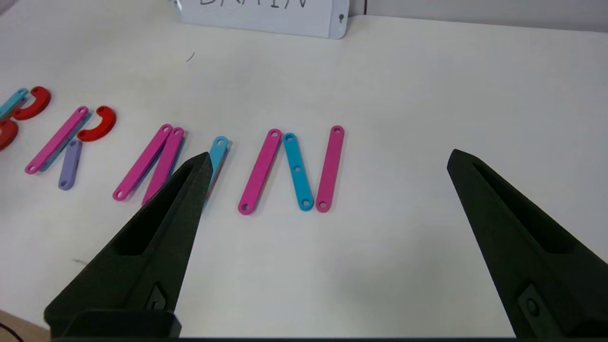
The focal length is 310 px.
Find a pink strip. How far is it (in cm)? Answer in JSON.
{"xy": [53, 144], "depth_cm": 46.8}
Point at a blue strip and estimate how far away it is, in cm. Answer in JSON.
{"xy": [290, 140], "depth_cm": 42.9}
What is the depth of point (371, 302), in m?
0.31
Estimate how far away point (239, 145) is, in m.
0.44
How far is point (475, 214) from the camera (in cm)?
10.5
